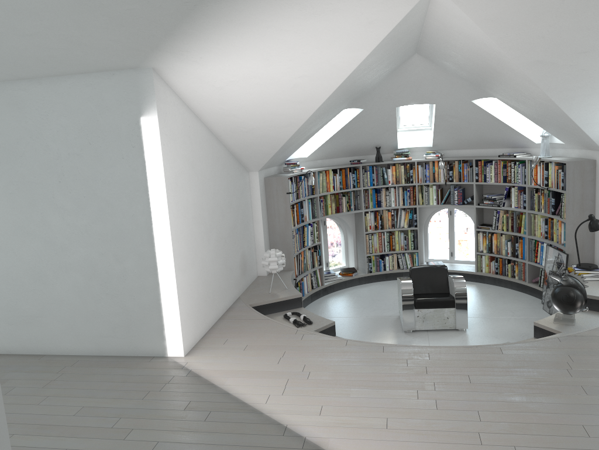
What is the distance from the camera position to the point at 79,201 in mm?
4749

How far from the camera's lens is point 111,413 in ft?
12.8

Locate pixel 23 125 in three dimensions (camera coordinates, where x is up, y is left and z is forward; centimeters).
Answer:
(77, 252, 473)

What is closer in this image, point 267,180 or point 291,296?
point 291,296

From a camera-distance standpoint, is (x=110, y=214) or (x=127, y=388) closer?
(x=127, y=388)

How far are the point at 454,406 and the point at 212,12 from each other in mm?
3268

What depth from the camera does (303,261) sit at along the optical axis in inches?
316

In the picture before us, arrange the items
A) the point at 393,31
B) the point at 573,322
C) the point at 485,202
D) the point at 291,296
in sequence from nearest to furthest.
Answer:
the point at 393,31 → the point at 573,322 → the point at 291,296 → the point at 485,202

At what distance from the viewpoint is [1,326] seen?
5135 millimetres

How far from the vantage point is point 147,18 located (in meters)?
3.75

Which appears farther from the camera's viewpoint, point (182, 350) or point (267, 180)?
point (267, 180)

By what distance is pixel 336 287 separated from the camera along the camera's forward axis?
861 cm

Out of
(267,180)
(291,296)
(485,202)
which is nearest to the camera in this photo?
(291,296)

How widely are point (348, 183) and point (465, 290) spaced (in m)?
2.81

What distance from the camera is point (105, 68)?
4.44 meters

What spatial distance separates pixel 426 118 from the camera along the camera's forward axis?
2109cm

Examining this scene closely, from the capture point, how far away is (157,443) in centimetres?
347

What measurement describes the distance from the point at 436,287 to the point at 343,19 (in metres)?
4.36

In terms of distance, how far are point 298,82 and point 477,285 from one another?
532 cm

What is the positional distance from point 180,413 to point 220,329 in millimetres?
1612

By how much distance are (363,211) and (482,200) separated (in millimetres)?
1915

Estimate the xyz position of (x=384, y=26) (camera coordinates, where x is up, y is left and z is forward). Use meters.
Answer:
(1.35, -0.62, 3.81)

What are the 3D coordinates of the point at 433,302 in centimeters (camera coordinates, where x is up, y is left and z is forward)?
(-118, -171, 663)
